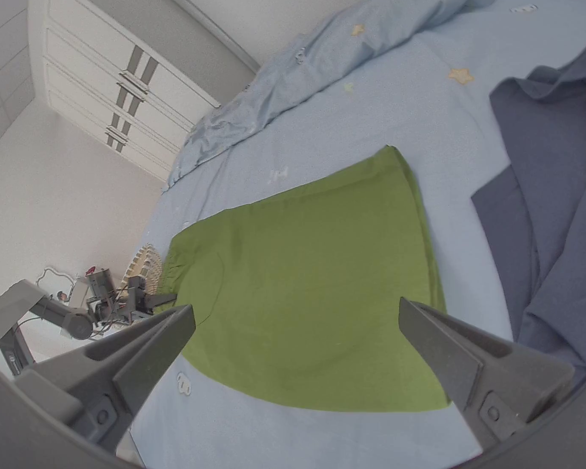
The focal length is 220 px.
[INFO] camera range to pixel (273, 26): 103.1cm.
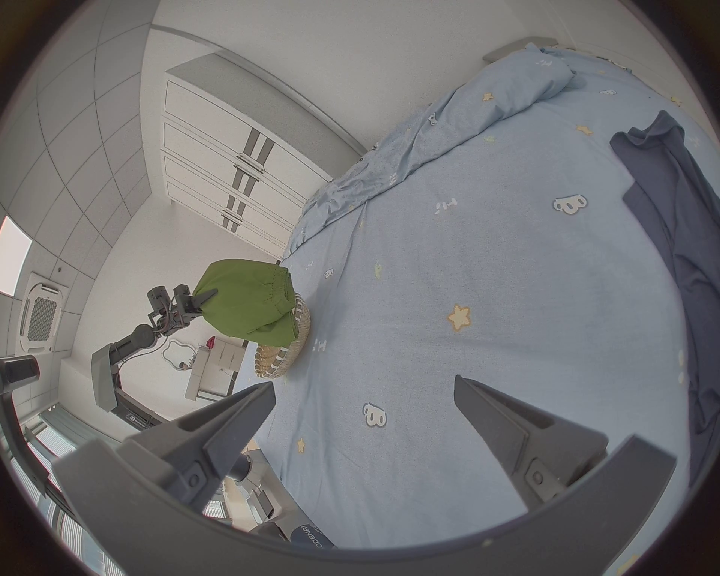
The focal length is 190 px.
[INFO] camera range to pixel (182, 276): 198.0cm.
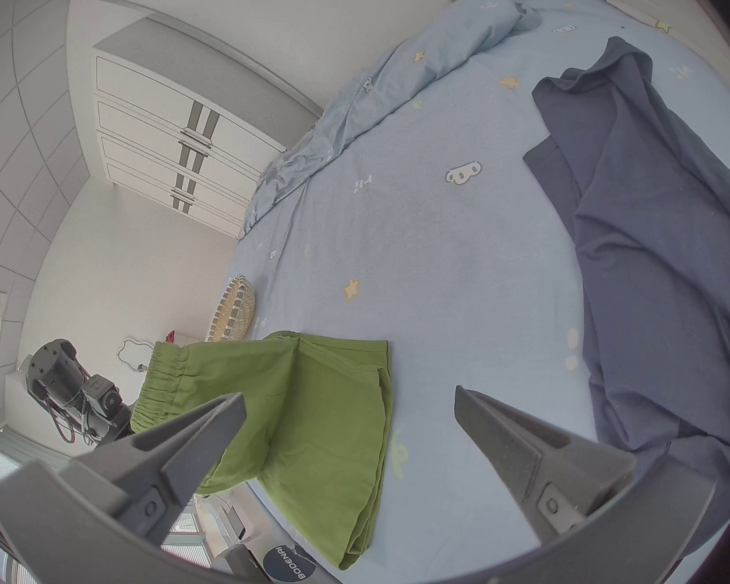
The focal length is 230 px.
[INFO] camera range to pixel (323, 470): 24.1cm.
